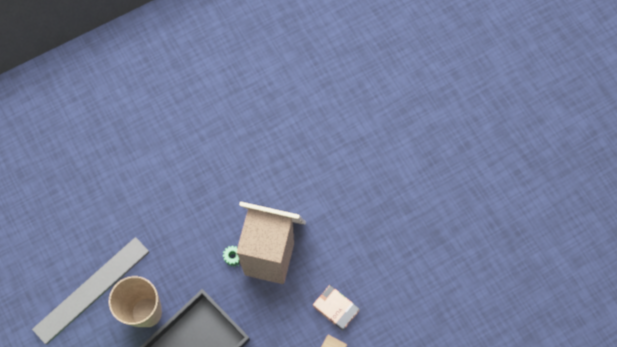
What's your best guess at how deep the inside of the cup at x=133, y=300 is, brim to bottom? 0.088 meters.
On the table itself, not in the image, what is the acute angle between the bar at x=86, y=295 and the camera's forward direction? 46°.
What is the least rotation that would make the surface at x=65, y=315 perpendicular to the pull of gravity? 1°.
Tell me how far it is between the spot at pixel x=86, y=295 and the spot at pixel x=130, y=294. 0.073 meters.
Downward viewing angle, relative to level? 70°.
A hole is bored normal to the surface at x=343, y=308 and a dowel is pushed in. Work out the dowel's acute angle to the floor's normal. 0°.
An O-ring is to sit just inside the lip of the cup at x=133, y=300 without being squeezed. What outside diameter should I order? 0.058 meters.
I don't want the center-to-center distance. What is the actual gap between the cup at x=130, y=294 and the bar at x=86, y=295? 0.041 meters.
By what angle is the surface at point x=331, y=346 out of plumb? 90°.
